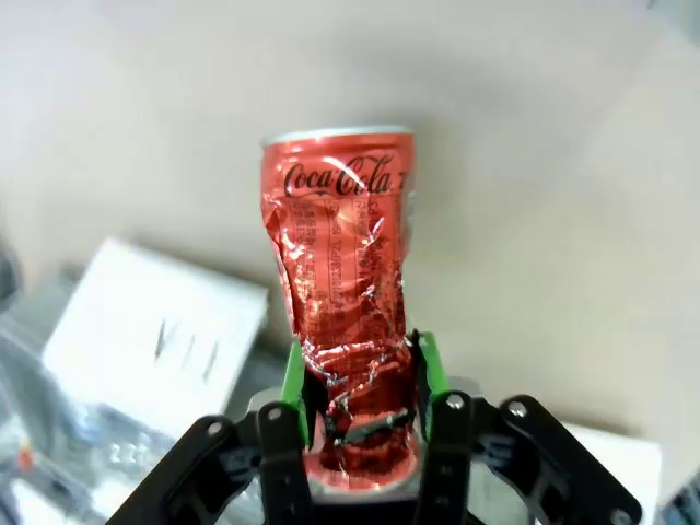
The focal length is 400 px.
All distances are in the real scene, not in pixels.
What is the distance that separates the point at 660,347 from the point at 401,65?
273 mm

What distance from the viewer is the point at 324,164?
10.4 centimetres

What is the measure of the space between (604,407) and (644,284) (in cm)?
10.9

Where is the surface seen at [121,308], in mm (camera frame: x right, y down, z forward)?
(-143, 25, 223)

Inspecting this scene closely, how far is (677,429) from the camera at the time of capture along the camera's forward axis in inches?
10.33

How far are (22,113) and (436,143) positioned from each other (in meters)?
0.339

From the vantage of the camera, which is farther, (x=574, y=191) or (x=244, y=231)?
(x=244, y=231)

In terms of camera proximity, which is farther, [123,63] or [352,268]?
[123,63]

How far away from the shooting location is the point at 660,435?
26.7cm

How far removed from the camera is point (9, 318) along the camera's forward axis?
0.716 feet

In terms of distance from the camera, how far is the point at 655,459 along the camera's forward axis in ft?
0.769

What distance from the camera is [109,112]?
233 millimetres

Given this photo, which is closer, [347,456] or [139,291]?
[347,456]

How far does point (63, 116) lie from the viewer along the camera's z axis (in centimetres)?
23.8

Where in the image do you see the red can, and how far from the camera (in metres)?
(345, 284), 0.114 metres

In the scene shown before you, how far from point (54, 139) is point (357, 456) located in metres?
0.317

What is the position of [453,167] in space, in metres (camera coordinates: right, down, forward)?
(0.059, -0.058, 0.218)

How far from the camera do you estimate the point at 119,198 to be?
25.8 cm
